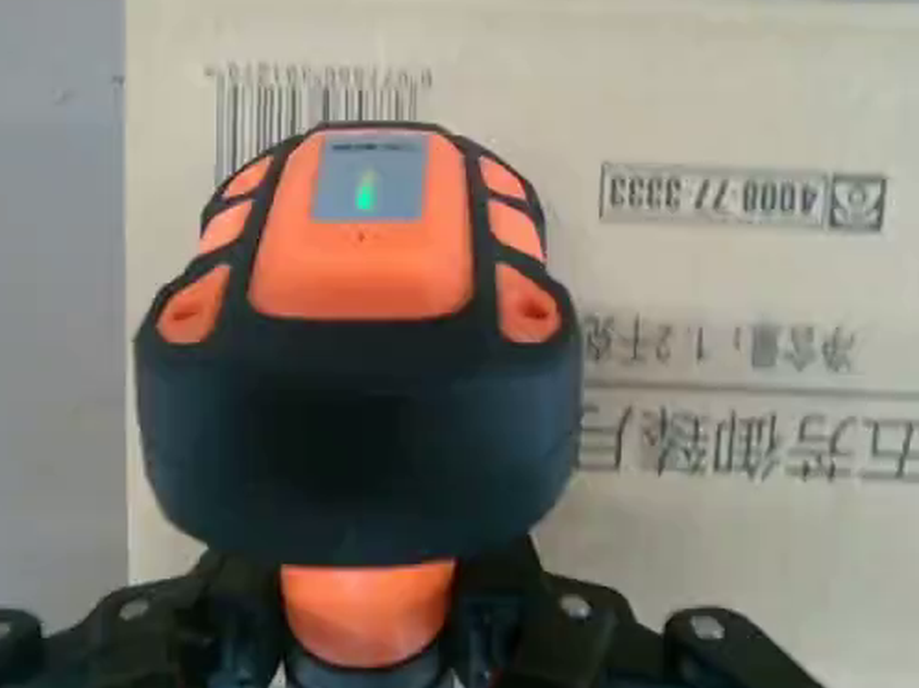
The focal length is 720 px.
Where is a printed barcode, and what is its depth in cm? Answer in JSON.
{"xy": [267, 102], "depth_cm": 18.5}
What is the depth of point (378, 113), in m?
0.184
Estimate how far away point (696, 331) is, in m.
0.184
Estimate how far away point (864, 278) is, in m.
0.182
